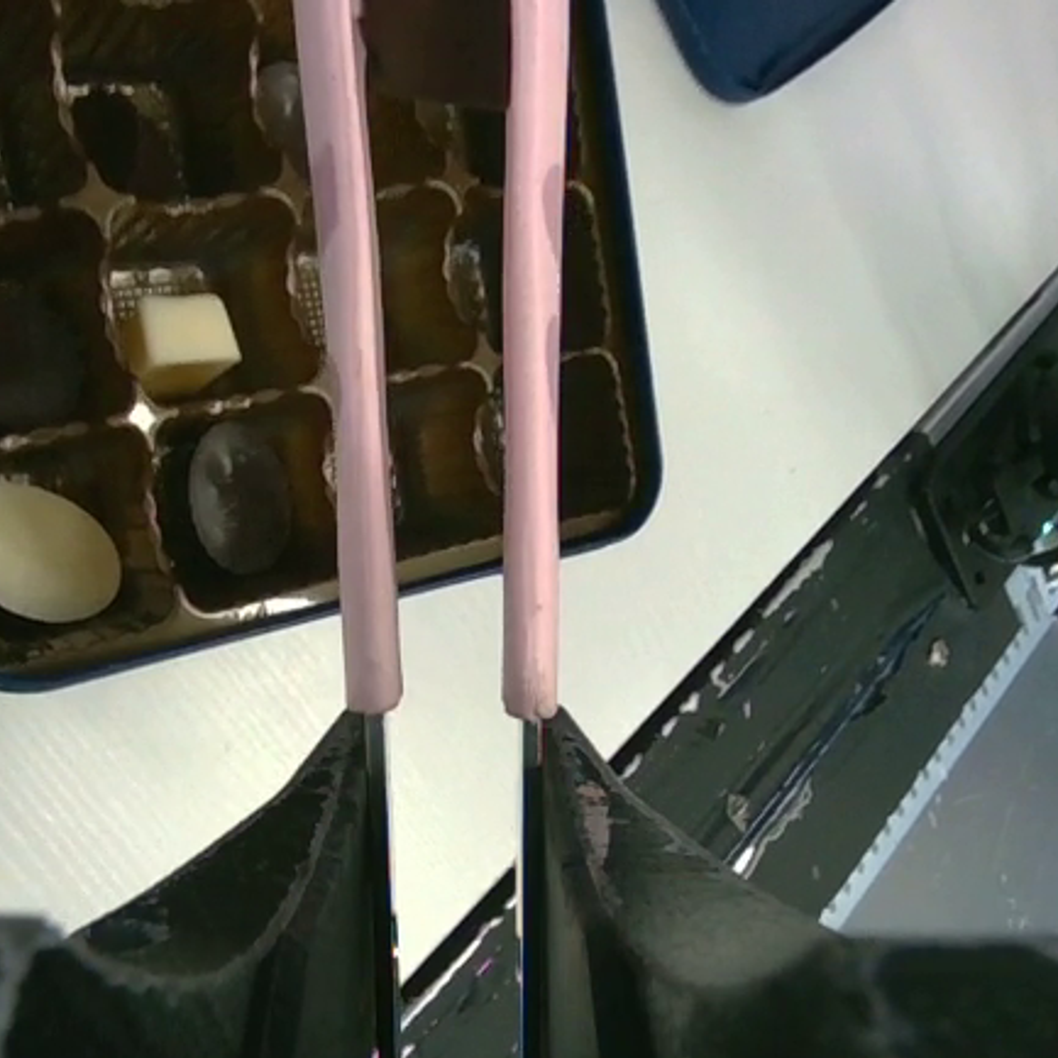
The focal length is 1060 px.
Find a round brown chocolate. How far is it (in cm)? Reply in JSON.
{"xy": [243, 519], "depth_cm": 24.7}
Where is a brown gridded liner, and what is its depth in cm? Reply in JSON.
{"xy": [91, 91], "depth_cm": 22.5}
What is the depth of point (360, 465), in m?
0.119
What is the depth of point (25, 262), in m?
0.223
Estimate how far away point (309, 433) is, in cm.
25.0
